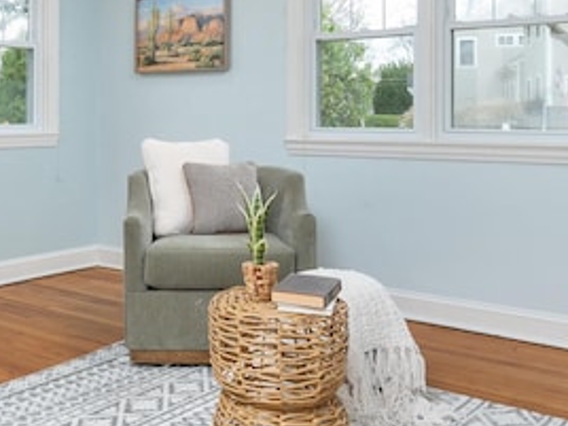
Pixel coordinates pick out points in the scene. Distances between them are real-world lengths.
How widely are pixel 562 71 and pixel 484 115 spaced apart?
43 cm

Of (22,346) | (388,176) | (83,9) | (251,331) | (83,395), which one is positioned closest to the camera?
(251,331)

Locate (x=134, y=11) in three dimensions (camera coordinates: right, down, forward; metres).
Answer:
(-1.04, -1.41, 4.97)

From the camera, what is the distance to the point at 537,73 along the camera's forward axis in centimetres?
371

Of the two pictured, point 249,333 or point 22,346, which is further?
point 22,346

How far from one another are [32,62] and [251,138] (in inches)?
64.4

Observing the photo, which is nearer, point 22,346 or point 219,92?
point 22,346

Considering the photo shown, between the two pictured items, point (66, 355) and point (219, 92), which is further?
point (219, 92)

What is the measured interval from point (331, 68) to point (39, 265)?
231 cm

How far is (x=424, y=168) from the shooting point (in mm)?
3969

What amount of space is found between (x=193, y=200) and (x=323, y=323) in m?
1.55

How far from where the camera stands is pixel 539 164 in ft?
12.0

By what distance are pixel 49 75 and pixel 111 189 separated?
0.92 meters

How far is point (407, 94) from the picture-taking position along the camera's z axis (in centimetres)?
405

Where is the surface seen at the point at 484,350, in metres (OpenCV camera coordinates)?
(0.90, 0.61, 3.60)

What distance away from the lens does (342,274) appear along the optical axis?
2865 millimetres

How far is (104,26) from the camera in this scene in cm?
514

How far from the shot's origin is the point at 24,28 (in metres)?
4.77

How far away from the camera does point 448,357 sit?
11.4ft

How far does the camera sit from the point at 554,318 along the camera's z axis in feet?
12.1

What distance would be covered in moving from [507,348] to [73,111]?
3.17m

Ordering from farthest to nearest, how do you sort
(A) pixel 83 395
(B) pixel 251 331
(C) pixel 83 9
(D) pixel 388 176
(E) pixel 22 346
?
(C) pixel 83 9
(D) pixel 388 176
(E) pixel 22 346
(A) pixel 83 395
(B) pixel 251 331

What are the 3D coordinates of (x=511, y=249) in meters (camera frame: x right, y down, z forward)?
(1.09, 0.16, 3.78)
